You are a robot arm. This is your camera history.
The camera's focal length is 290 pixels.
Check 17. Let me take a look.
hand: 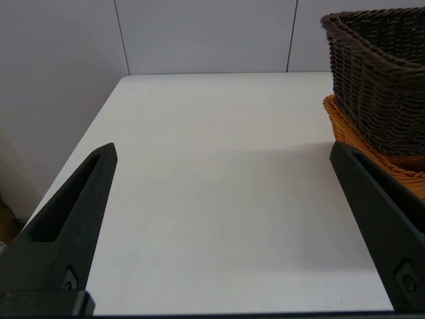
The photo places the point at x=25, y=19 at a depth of 63.4 centimetres.
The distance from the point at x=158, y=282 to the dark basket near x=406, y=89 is 30.4 centimetres.
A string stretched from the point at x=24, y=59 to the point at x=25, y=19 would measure 9.8 centimetres.
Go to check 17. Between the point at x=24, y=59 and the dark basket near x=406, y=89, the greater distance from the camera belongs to the point at x=24, y=59.
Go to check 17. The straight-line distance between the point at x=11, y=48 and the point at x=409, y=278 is 85.7 centimetres.
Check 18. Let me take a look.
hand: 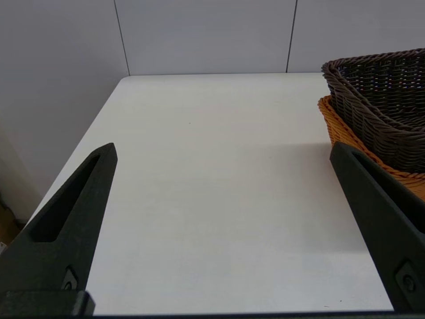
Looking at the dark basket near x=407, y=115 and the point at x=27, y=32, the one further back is the point at x=27, y=32.
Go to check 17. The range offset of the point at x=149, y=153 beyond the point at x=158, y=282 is 17.1 centimetres.
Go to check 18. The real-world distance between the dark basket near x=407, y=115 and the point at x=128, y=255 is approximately 46.1 centimetres.
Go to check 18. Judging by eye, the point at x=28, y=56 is 68.7 centimetres from the camera.
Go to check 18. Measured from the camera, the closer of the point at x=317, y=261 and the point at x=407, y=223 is the point at x=407, y=223.
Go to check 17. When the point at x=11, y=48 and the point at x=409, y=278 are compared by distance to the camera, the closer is the point at x=409, y=278.
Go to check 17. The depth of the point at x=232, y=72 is 71.9 centimetres.
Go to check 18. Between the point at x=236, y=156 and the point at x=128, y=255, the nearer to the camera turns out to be the point at x=128, y=255.
